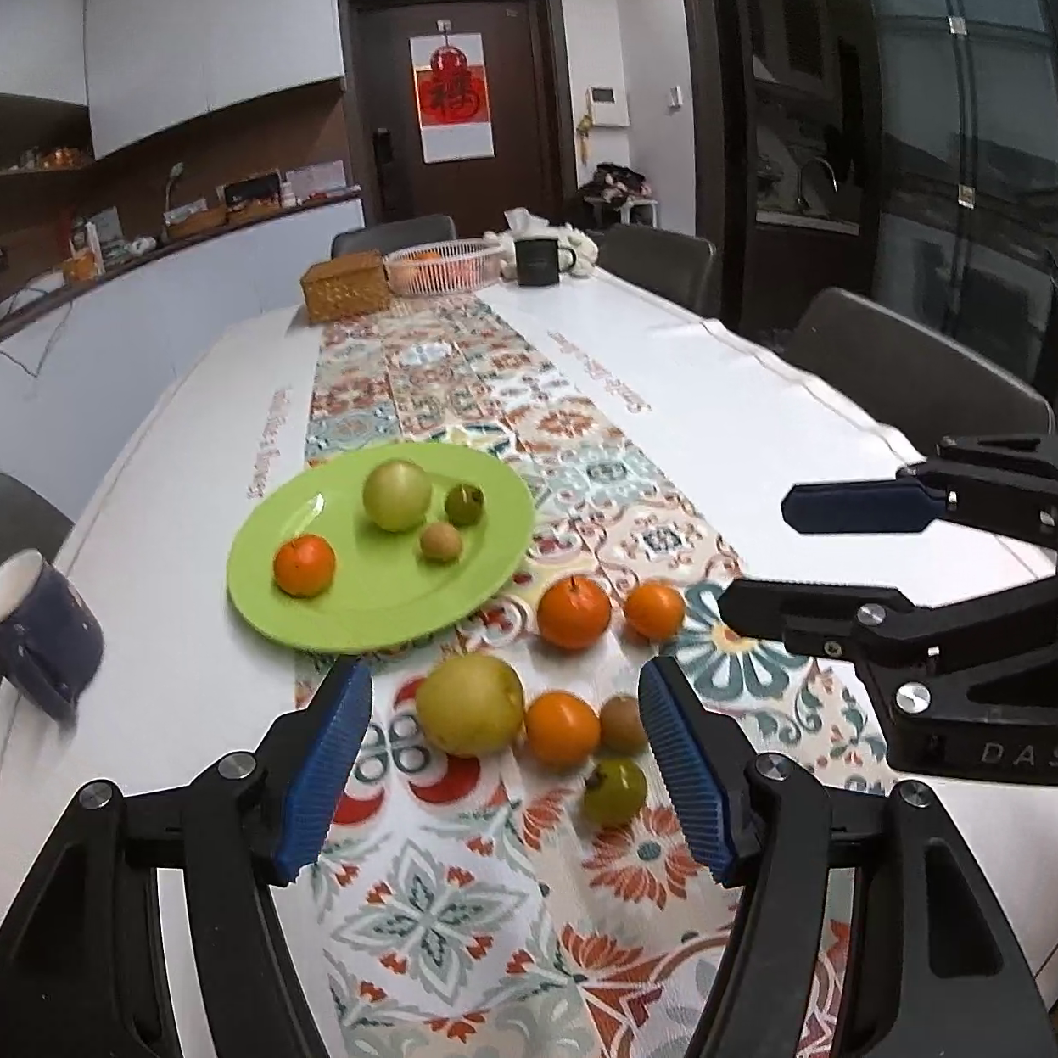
If this image were displayed normally, would the wicker box @ x=344, y=286 show up on the right or left half?
1) right
2) left
2) left
Starting from the centre of the picture, which direction leads toward the wicker box @ x=344, y=286, left or right?
1) right
2) left
2) left
If the photo were read like a map with north at the top, which of the yellow pear or the black mug would be further south?
1) the yellow pear
2) the black mug
1) the yellow pear
